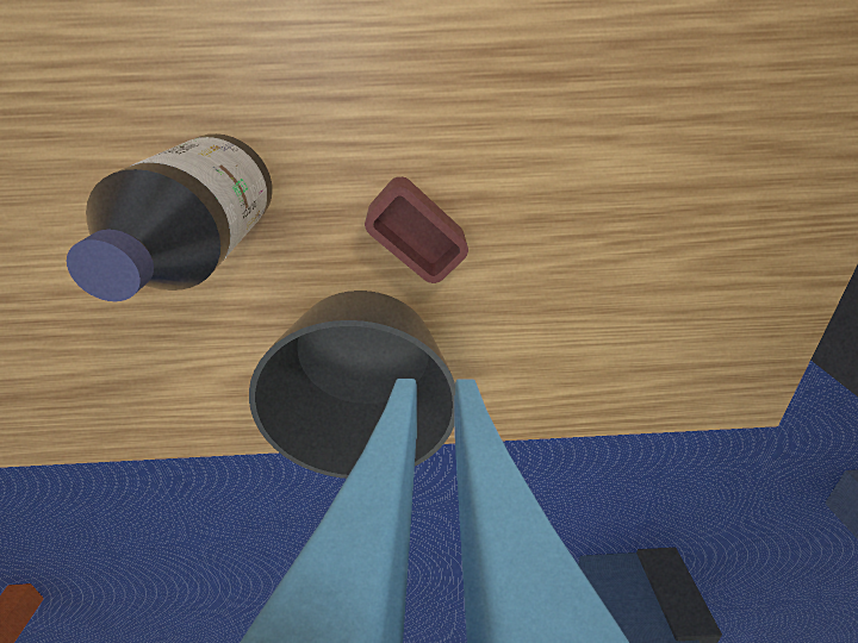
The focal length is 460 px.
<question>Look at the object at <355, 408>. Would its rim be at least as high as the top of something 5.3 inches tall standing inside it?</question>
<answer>no</answer>
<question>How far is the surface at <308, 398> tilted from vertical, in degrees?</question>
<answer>13</answer>
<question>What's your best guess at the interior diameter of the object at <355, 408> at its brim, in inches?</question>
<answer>5.9</answer>
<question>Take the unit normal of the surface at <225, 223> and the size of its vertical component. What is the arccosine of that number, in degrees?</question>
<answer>90</answer>
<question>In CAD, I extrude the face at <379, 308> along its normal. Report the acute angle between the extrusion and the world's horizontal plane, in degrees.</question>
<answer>12</answer>
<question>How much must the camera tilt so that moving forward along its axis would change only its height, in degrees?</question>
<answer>31</answer>
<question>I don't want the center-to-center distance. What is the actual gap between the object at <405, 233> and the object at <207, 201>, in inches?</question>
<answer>2.8</answer>
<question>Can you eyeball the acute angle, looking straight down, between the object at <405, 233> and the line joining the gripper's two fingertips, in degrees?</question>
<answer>43</answer>
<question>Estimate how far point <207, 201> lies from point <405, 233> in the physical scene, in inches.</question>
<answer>5.9</answer>
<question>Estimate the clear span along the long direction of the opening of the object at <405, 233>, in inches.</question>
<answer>2.4</answer>
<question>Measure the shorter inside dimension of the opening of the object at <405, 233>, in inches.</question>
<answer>1.2</answer>
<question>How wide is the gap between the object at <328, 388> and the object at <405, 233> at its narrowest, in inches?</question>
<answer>1.2</answer>
